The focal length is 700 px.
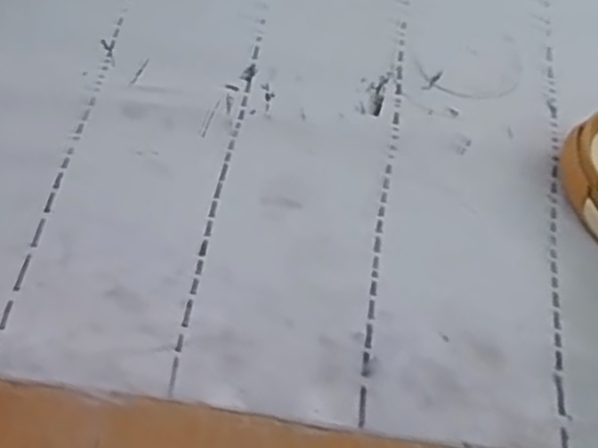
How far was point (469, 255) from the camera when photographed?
549mm

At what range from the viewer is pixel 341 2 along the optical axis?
0.66 meters

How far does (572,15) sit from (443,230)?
279 mm

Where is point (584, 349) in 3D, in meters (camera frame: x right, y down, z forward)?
(0.188, 0.083, 0.534)

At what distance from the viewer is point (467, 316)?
525 millimetres

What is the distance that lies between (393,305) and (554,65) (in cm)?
28.7

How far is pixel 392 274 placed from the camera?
20.96 inches

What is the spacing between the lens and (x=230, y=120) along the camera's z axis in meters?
0.58

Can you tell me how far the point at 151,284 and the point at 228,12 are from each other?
0.28 meters

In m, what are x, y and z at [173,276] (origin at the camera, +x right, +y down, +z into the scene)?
(-0.094, 0.037, 0.507)

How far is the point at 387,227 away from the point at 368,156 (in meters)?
0.07

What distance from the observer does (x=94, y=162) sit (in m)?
0.54

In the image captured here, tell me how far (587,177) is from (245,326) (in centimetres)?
28.0

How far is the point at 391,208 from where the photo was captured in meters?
0.56

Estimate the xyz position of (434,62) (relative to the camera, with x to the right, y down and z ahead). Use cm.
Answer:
(11.3, -14.3, 63.6)

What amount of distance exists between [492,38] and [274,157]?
0.781ft

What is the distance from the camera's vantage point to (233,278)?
20.26 inches

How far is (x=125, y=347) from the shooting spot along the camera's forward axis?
1.559ft
